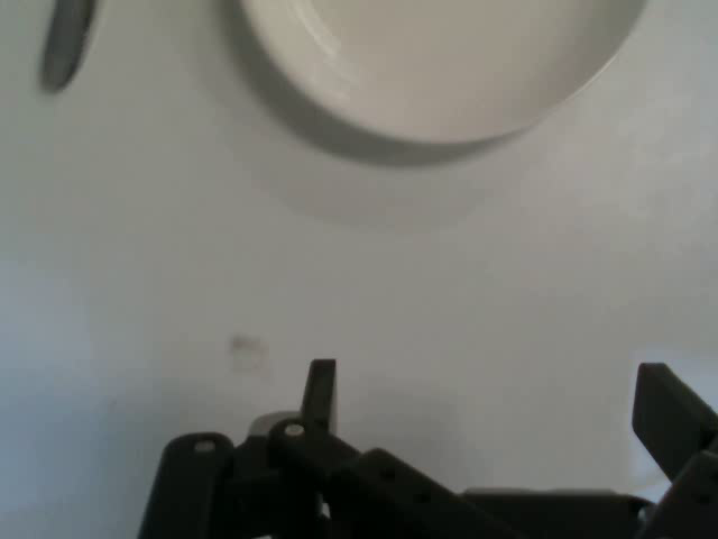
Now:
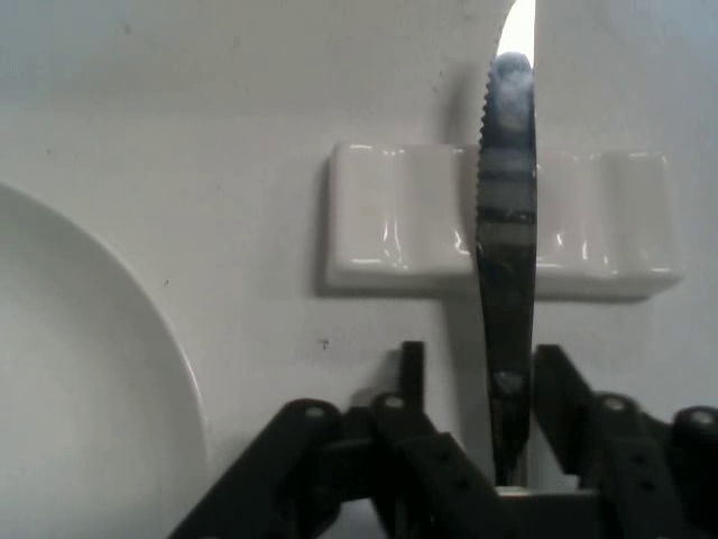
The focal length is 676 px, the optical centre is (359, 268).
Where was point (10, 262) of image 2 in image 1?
out of view
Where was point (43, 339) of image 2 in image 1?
out of view
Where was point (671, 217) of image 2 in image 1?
out of view
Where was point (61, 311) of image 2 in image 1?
out of view
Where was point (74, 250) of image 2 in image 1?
out of view
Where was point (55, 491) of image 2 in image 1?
out of view
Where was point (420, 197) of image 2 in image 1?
out of view
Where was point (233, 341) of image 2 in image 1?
out of view
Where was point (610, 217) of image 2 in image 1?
out of view
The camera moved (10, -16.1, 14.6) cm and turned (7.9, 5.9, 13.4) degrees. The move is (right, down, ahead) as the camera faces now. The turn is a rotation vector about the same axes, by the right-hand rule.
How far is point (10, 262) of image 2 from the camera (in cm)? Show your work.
Same point in image 1: out of view, so can't triangulate
Depth ~ 19.6 cm
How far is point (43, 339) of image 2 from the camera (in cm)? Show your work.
Same point in image 1: out of view, so can't triangulate
Depth ~ 20.1 cm
